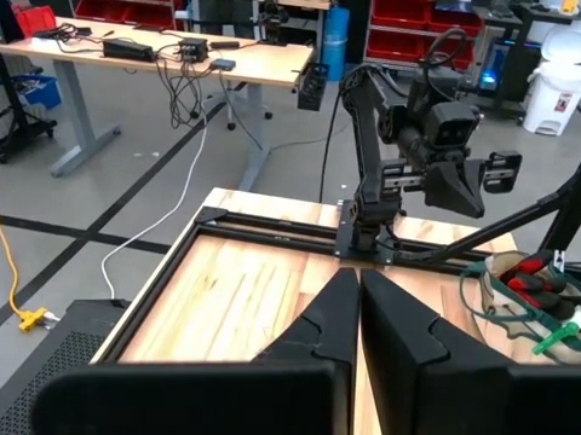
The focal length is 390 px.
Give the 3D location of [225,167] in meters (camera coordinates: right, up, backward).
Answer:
(-0.451, 0.355, -2.829)

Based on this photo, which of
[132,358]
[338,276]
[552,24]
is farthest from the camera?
[552,24]

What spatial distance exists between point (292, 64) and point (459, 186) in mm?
1936

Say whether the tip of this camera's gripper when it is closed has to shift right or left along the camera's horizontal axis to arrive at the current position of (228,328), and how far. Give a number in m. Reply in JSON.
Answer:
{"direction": "left", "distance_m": 0.126}

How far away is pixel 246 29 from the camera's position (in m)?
2.990

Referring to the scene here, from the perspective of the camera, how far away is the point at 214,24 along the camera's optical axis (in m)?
2.985

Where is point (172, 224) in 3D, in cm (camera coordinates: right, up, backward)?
(-66.7, -3.9, -229.9)

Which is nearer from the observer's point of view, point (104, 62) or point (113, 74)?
point (104, 62)

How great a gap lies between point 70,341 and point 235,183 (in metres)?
1.884

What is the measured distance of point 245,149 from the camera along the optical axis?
3047 millimetres

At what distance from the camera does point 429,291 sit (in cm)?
76.7

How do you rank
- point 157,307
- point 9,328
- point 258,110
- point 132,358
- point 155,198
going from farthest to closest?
point 258,110, point 155,198, point 9,328, point 157,307, point 132,358

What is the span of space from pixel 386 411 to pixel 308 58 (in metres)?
2.438

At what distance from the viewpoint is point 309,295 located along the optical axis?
2.482 ft

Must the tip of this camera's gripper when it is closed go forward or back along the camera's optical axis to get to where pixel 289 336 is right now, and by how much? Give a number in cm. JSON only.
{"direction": "back", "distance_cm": 4.0}

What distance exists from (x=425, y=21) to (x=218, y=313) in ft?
13.860

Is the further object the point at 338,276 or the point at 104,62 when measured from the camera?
the point at 104,62

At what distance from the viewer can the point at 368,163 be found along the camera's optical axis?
77.2 centimetres

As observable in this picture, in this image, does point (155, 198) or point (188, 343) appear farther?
point (155, 198)

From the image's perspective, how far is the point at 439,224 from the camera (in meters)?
0.943

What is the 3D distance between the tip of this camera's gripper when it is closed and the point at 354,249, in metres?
0.730

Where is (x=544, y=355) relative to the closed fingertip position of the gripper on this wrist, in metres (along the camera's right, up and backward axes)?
(0.352, -0.183, -0.430)

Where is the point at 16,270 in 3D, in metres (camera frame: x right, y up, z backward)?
(-1.306, -0.253, -1.976)

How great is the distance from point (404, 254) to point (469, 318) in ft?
0.597

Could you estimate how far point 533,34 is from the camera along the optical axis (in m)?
3.392

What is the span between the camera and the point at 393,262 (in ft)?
2.688

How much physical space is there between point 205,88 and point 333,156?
1.545 meters
